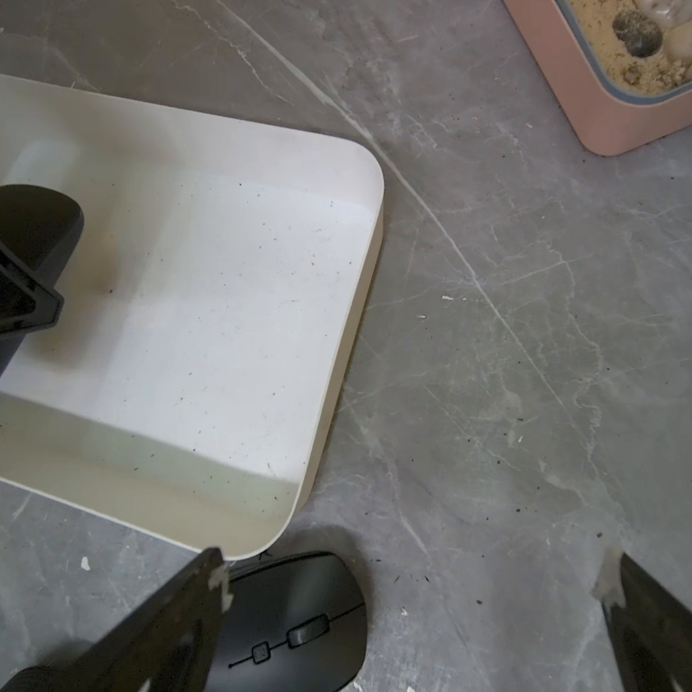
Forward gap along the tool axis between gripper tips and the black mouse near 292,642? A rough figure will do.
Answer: 3 cm.
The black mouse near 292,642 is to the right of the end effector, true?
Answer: No.
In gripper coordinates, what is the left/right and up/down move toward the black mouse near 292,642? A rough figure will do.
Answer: Left: 5 cm / down: 9 cm.
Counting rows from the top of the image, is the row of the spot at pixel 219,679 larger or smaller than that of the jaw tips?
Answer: Larger.
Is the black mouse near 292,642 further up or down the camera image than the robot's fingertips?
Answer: Down.
